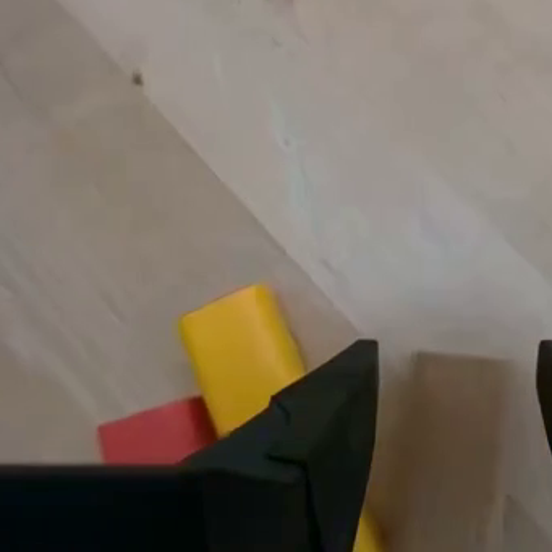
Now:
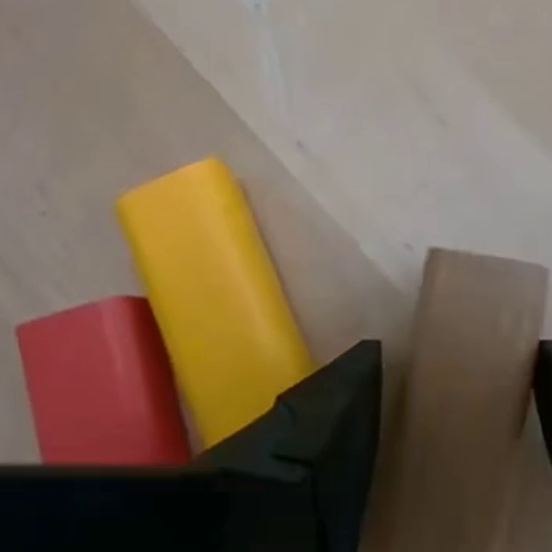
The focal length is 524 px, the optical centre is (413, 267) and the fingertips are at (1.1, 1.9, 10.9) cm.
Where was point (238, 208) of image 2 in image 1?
[279, 323]
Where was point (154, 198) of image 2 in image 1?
[212, 318]
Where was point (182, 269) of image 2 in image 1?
[228, 364]
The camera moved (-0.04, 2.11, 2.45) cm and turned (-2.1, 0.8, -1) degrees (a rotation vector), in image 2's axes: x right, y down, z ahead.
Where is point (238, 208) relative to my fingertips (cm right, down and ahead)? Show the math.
Match in image 1: (279, 323)
Lens distortion: small
Corrected for the turn = (279, 323) rotated by (2.1, -0.8, 1) degrees = (271, 301)
Disparity in y = 301 - 208 = 93 px
Pixels from centre = 301 - 267 = 34 px
Depth = (focal length × move down - pixels from centre × move ahead) / disparity = (524 × 2.11 - 34 × 2.45) / 93 = (1105.64 - 83.3) / 93 = 1022.34 / 93 = 11.0 cm
Right of the camera = (x - centre x) × depth / focal length = (238 - 413) × 11.0 / 524 = -3.7 cm
Down from the camera = (y - centre y) × depth / focal length = (208 - 267) × 11.0 / 524 = -1.2 cm
Offset = (right, down, depth) - fingertips = (-3.7, -1.2, 11.0) - (1.1, 1.9, 10.9) = (-4.8, -3.1, 0.1) cm
Would closing now pinch that exact spot? no
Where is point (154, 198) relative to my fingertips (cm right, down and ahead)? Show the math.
Match in image 1: (212, 318)
Lens distortion: small
Corrected for the turn = (212, 318) rotated by (2.1, -0.8, 1) degrees = (203, 295)
Disparity in y = 295 - 198 = 97 px
Pixels from centre = 295 - 267 = 28 px
Depth = (focal length × move down - pixels from centre × move ahead) / disparity = (524 × 2.11 - 28 × 2.45) / 97 = (1105.64 - 68.6) / 97 = 1037.04 / 97 = 10.7 cm
Right of the camera = (x - centre x) × depth / focal length = (154 - 413) × 10.7 / 524 = -5.3 cm
Down from the camera = (y - centre y) × depth / focal length = (198 - 267) × 10.7 / 524 = -1.4 cm
Offset = (right, down, depth) - fingertips = (-5.3, -1.4, 10.7) - (1.1, 1.9, 10.9) = (-6.4, -3.3, -0.2) cm
Would closing now pinch that exact spot? no
